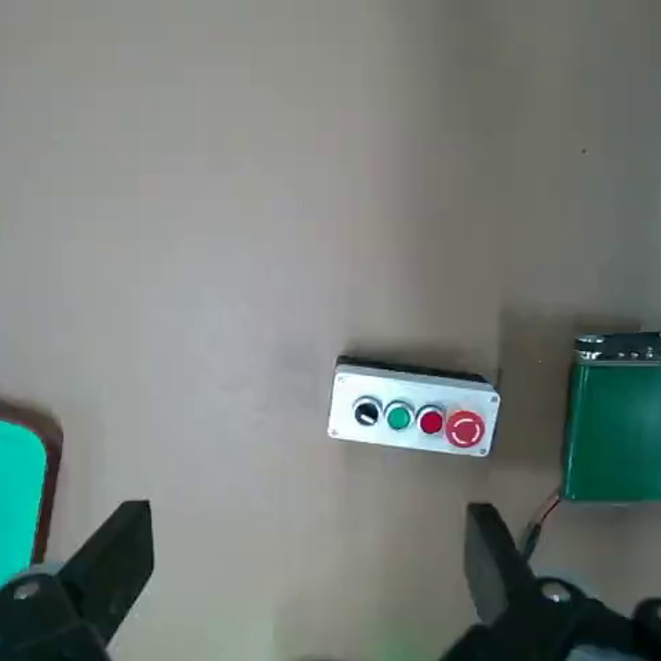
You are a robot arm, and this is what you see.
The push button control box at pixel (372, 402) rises eight centimetres from the table.
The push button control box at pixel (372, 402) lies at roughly fifty-four centimetres from the camera.
